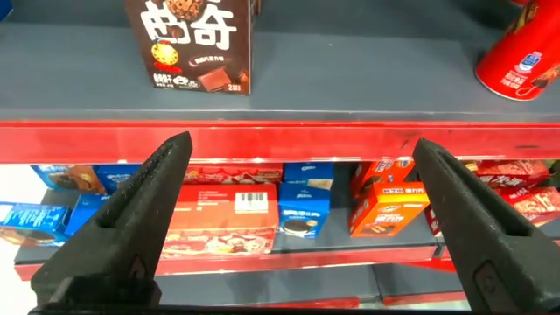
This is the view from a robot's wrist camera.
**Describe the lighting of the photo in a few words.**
Bright enough, with darker areas under shelves.

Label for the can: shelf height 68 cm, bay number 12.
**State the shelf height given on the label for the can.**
The label gives a shelf height of 68 cm.

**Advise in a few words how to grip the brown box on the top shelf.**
Gently by its sides, without crushing.

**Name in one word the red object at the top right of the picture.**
Can

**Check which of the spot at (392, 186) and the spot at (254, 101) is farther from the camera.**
the spot at (392, 186)

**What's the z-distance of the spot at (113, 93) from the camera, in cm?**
about 25.9cm

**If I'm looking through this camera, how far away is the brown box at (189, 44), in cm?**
about 22.2cm

